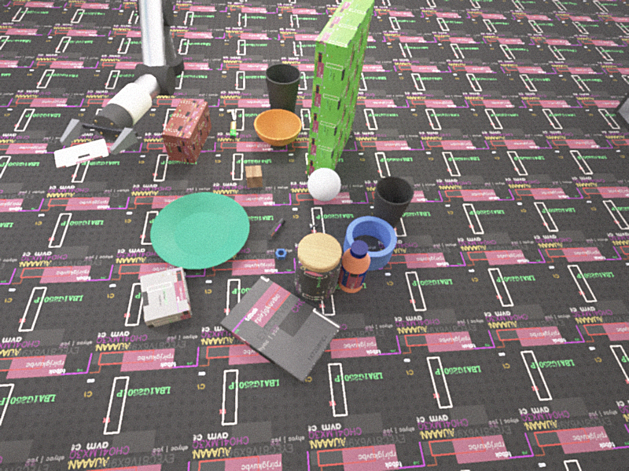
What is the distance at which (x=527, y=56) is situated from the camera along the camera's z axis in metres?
1.334

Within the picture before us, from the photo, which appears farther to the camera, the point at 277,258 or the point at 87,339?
the point at 277,258

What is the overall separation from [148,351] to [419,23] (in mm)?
1345

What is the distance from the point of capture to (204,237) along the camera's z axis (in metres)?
0.821

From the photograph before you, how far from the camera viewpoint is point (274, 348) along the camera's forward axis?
68.1cm

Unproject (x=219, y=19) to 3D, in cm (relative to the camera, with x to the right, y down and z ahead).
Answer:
(-31.0, -70.9, 134.4)

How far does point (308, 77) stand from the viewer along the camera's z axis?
46.51 inches

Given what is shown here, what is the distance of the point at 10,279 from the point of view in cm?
74.3

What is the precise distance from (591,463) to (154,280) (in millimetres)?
762

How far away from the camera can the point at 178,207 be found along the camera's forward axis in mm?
848

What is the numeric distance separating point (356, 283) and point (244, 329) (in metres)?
0.213

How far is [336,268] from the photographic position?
689mm

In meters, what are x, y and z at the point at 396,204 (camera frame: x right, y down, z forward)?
(0.156, -0.059, 0.779)

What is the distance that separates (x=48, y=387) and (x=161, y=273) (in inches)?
9.44

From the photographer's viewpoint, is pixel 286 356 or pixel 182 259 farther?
pixel 182 259

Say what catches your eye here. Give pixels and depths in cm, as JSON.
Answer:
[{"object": "book", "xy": [281, 328], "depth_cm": 70.3}, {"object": "block", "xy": [254, 176], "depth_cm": 88.9}, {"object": "box", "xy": [187, 130], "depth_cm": 89.9}, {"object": "plate", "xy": [200, 230], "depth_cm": 83.0}]

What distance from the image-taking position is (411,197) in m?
0.792

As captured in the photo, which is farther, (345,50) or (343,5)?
(343,5)
